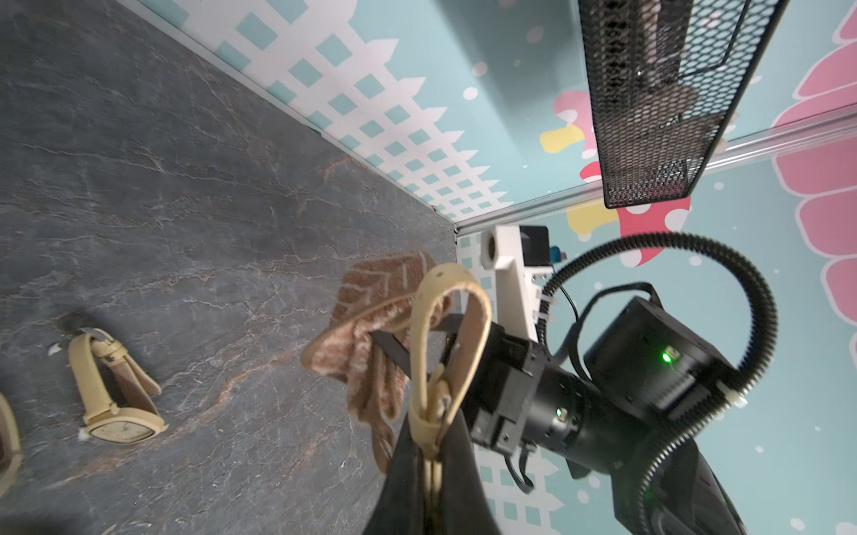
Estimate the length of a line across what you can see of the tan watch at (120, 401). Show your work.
True span ~ 7.4 cm
Endpoints: (106, 332), (129, 443)
Span in pixels = sqrt((129 - 106)**2 + (443 - 332)**2) = 113 px
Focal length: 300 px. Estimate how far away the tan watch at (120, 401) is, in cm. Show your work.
Depth = focal length * true span / span in pixels = 300 * 7.4 / 113 = 19.6 cm
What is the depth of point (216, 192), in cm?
28.9
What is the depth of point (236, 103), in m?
0.323
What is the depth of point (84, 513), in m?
0.189
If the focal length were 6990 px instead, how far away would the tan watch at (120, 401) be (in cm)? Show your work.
Depth = focal length * true span / span in pixels = 6990 * 7.4 / 113 = 457.8 cm
